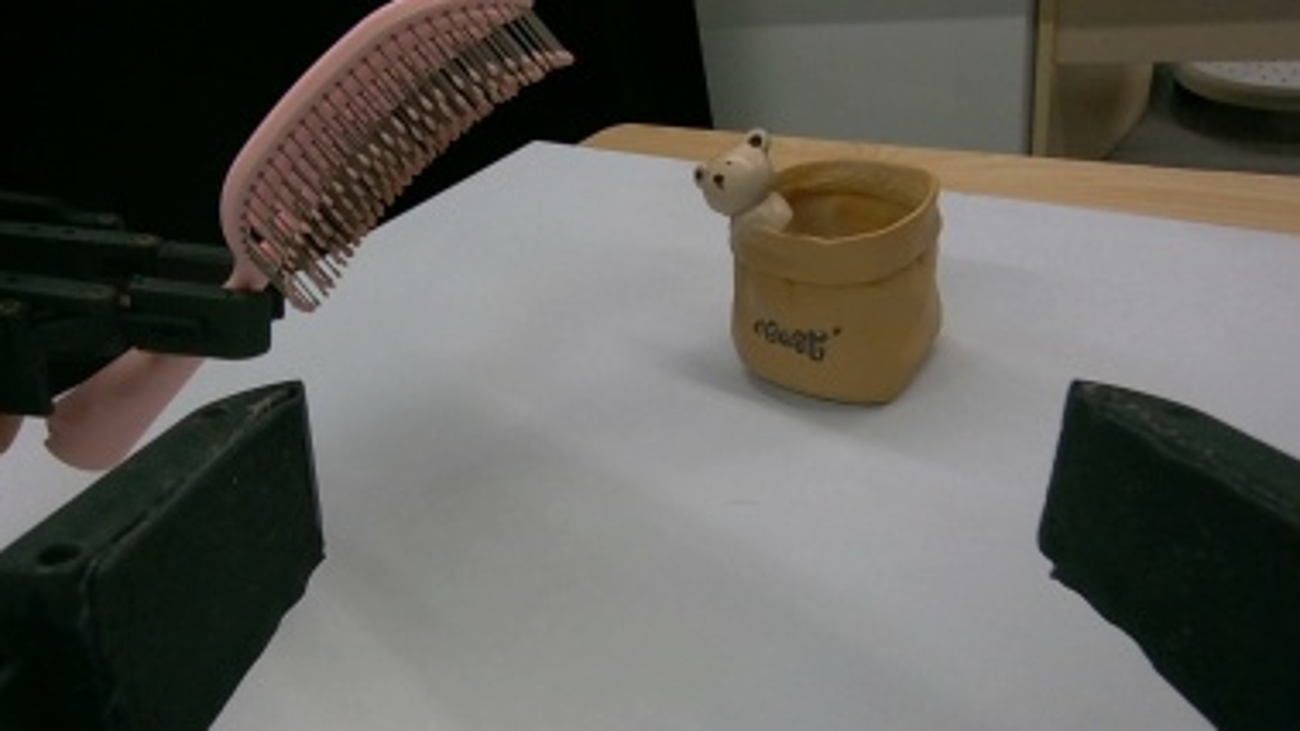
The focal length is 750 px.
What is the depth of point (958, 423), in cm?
27.7
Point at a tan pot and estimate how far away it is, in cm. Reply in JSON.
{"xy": [835, 286], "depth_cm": 26.7}
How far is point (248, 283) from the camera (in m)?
0.239
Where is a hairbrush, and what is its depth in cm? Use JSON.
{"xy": [440, 56], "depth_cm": 21.3}
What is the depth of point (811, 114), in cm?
162.0
